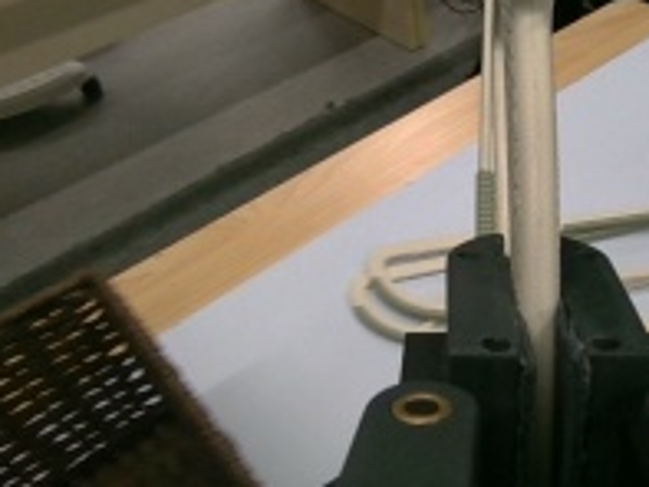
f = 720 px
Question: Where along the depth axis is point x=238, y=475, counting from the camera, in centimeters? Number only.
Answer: 26.3

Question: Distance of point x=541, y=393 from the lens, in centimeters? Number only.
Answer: 8.5

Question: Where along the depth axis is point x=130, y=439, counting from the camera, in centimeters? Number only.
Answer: 42.2

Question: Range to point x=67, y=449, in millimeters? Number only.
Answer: 405

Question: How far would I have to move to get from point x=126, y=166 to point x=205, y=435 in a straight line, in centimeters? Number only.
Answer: 150.8

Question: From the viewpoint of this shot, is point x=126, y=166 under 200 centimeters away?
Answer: Yes

